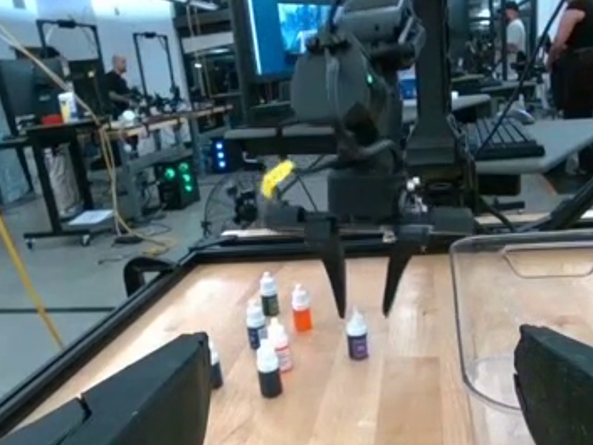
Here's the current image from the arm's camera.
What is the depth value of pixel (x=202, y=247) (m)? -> Maybe 0.829 m.
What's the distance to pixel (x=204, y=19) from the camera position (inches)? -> That's 204.8 in.
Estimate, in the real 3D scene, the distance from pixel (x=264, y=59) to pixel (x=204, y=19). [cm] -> ~433.5 cm
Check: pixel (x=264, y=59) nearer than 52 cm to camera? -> No.
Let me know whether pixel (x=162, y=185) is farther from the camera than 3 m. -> Yes.
